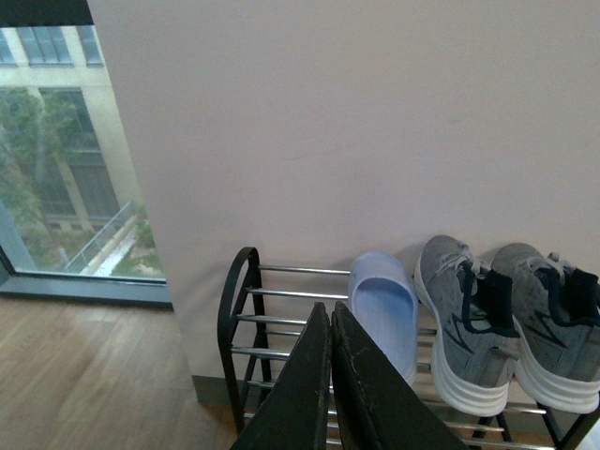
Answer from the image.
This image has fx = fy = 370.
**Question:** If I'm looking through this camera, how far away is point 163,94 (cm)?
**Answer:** approximately 53.9cm

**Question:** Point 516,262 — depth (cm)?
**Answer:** approximately 54.3cm

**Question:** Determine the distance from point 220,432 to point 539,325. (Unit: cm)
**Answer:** approximately 82.9cm

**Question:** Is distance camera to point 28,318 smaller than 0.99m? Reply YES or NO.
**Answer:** NO

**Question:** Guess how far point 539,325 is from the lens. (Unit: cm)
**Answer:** approximately 43.2cm

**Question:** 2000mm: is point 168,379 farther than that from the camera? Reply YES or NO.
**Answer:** NO

